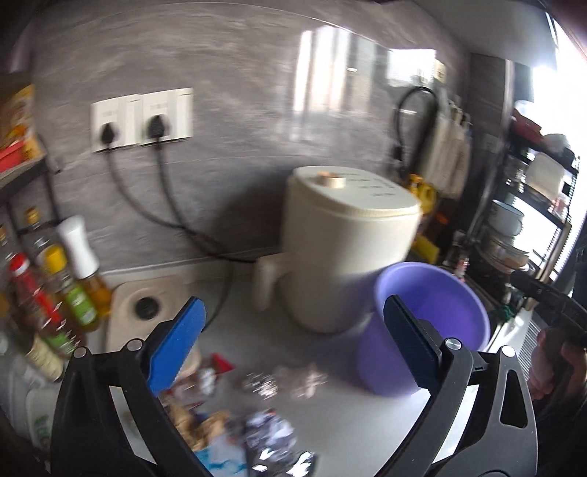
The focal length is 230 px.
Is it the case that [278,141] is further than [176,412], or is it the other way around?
[278,141]

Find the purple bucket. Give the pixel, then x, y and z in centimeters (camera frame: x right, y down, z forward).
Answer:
(455,309), at (27.5, 12.4, 29.3)

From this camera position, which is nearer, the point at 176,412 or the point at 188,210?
the point at 176,412

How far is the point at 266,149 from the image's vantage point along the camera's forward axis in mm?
396

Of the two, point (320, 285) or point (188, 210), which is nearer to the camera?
point (320, 285)

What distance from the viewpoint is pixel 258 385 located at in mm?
262

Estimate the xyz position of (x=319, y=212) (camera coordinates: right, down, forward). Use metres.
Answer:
(0.034, -0.030, 0.287)

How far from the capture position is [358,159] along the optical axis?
1.621ft

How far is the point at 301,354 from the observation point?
0.348m

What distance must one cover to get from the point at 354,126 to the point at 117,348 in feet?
2.077

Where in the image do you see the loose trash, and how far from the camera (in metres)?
(264, 422), 0.201 metres

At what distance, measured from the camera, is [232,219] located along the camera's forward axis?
44.1cm

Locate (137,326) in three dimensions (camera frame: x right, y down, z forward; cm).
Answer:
(-27.5, 16.0, 30.5)

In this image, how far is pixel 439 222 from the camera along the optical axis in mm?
678

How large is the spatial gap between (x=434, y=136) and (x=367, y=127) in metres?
0.227

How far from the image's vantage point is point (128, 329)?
11.57 inches

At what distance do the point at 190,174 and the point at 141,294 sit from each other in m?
0.256

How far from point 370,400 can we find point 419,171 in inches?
22.77

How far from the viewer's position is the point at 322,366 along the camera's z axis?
0.331 metres
